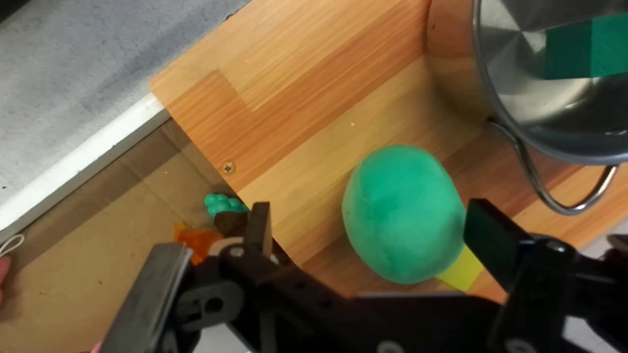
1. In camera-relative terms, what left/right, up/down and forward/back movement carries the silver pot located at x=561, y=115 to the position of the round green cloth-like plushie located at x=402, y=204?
10cm left; 5cm down; 4cm back
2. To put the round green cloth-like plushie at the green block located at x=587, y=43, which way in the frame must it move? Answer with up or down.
Up
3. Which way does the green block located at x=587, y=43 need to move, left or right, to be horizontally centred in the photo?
Left
